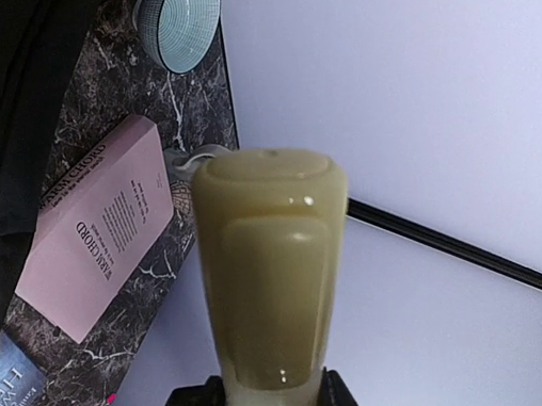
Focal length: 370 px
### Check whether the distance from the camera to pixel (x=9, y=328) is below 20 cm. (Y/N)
N

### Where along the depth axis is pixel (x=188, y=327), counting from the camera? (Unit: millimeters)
~727 mm

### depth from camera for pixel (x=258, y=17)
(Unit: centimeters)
~48.8 cm

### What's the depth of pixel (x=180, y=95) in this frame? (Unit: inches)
~18.6 in

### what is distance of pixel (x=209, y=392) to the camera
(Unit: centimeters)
~8.1 cm

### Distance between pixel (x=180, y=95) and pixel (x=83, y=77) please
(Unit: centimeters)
~18.9 cm

